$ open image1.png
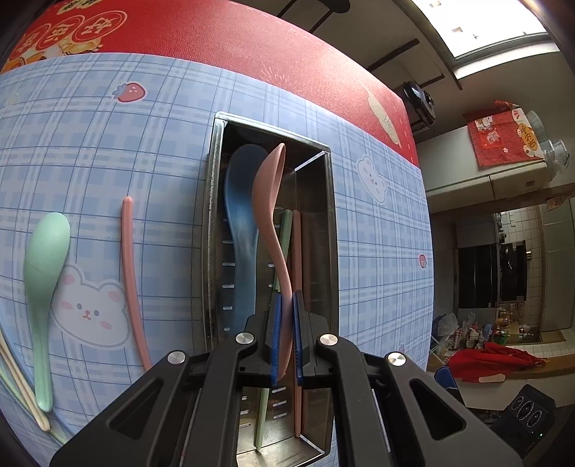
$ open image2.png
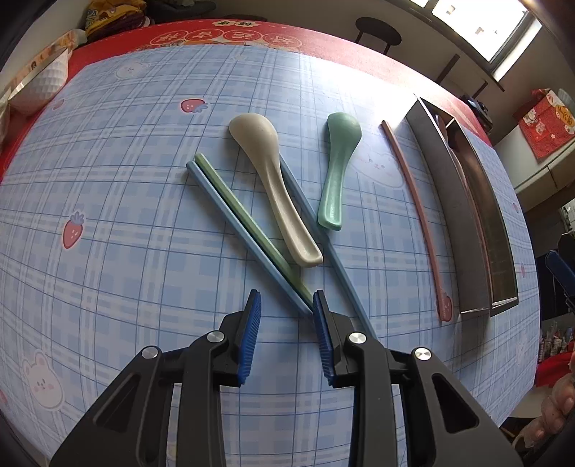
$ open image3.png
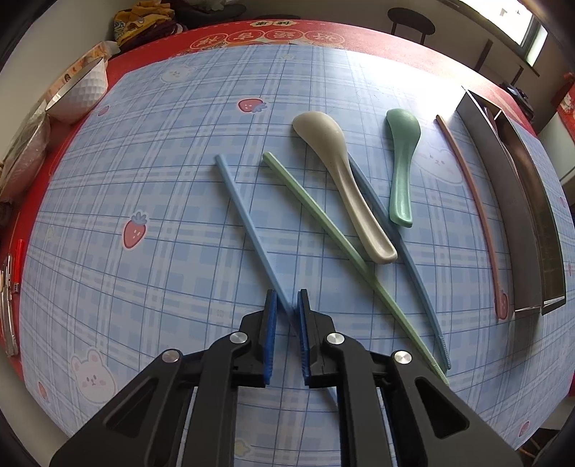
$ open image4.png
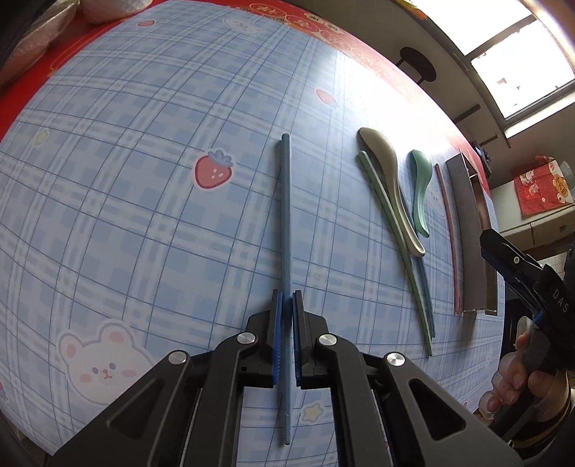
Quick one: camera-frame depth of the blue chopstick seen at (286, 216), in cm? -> 14.4cm
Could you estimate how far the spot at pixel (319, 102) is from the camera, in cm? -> 20.0cm
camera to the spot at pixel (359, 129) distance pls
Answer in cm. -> 21.2cm
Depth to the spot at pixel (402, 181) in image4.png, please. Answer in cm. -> 22.3cm
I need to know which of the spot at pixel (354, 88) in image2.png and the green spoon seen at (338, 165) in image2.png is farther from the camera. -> the spot at pixel (354, 88) in image2.png
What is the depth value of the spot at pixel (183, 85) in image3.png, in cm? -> 21.8cm
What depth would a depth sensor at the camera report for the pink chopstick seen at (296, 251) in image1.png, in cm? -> 18.3cm
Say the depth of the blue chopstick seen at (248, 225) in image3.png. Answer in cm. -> 14.6cm
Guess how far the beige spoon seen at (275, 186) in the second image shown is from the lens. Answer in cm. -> 15.3cm
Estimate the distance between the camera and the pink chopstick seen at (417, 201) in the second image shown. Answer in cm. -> 18.7cm
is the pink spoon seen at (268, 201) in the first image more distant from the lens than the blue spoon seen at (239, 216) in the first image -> nope
